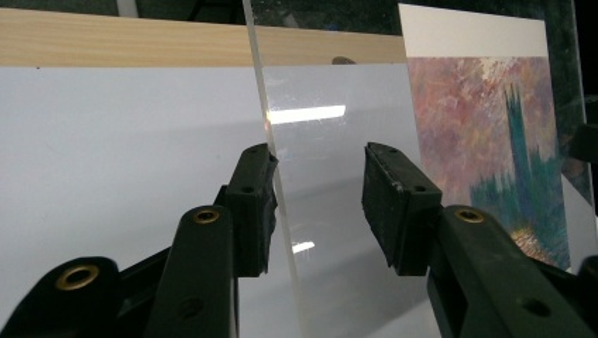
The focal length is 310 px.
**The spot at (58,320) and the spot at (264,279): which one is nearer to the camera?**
The spot at (58,320)

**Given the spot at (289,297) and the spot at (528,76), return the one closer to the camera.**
The spot at (528,76)

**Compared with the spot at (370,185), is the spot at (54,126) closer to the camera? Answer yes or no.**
No

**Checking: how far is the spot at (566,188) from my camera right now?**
18.4 centimeters

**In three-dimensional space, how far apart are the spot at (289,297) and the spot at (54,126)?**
21.7 centimeters

